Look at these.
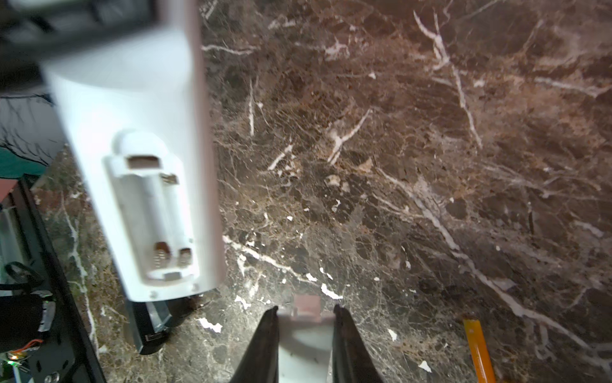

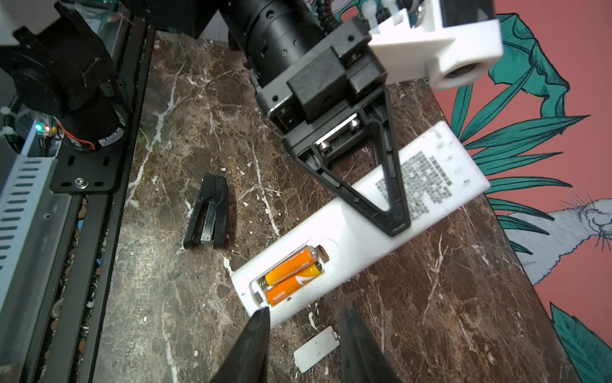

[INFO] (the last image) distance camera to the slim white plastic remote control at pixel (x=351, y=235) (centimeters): 14.4
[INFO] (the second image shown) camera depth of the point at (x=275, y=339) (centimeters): 28.2
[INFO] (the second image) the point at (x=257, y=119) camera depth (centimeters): 42.3
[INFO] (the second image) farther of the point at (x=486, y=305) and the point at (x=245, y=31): point at (x=486, y=305)
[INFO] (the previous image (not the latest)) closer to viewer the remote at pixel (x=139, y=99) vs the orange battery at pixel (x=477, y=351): remote
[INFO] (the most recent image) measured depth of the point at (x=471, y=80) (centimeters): 14.9
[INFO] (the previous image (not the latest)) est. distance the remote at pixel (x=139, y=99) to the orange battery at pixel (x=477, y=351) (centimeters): 23.8
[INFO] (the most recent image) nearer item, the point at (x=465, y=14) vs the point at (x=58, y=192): point at (x=465, y=14)
